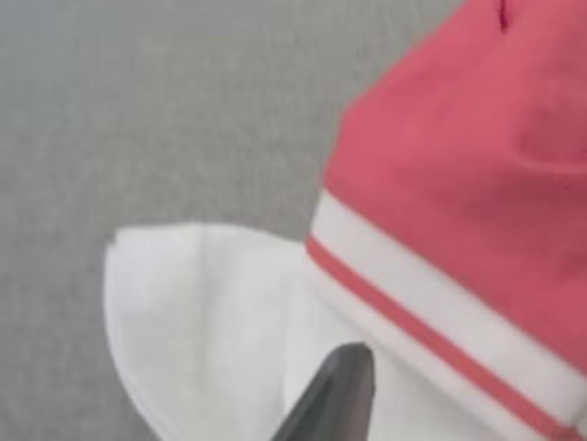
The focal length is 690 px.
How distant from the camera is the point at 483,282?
0.390 feet

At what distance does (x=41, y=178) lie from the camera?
21.8 cm

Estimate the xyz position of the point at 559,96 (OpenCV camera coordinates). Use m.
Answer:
(0.052, -0.025, 0.132)

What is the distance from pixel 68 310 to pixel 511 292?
0.359 feet

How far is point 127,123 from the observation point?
0.235m

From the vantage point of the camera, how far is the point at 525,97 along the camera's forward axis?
0.130 metres

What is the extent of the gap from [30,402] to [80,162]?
0.263 feet

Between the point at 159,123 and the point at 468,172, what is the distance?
0.131 m

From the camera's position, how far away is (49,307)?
18.2cm

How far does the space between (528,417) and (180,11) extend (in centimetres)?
22.8

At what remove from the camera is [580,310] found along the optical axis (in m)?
0.111

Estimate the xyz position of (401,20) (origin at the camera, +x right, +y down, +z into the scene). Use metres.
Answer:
(0.042, -0.078, 0.277)

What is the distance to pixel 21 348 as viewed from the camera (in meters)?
0.174

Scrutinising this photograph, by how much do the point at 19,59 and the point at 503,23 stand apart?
169 millimetres

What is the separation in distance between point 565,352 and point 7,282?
0.451 ft

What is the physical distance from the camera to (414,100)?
0.150 meters

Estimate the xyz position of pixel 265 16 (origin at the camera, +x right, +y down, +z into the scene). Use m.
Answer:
(-0.008, -0.077, 0.286)

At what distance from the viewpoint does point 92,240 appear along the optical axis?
197 millimetres
